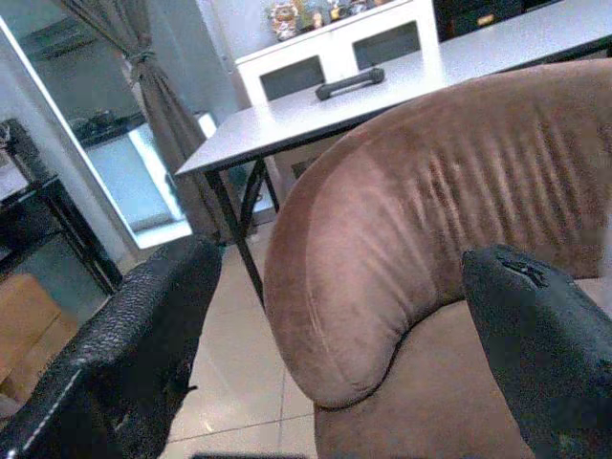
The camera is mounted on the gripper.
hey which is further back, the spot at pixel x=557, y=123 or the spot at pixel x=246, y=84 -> The spot at pixel x=246, y=84.
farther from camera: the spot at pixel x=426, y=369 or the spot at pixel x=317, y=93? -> The spot at pixel x=317, y=93.
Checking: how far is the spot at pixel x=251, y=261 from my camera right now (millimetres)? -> About 1077 millimetres.
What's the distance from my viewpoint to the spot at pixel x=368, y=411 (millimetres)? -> About 608 millimetres.
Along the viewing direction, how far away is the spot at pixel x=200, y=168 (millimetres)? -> About 916 millimetres.
